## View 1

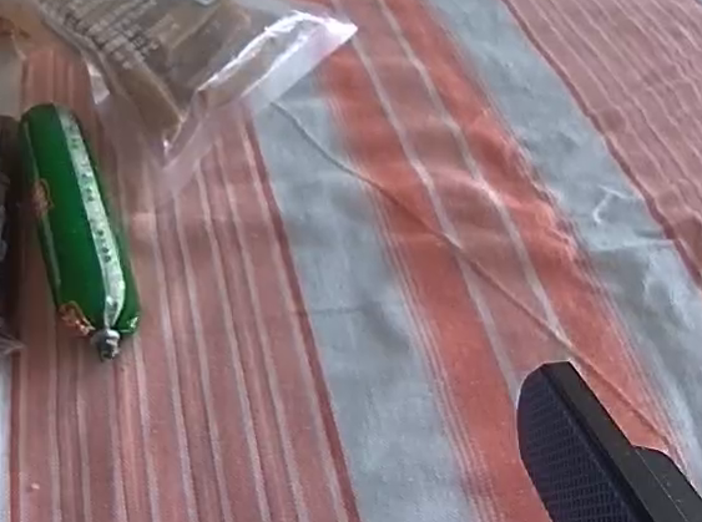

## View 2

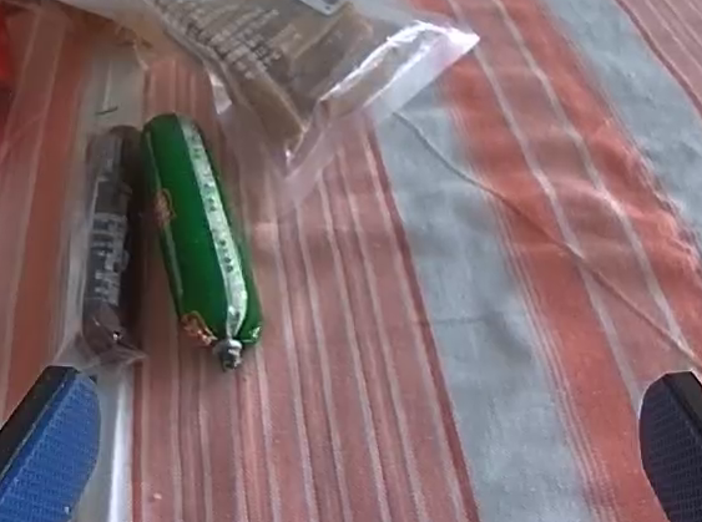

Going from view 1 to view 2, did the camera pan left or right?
Left
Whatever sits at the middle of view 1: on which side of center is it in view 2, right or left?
Right
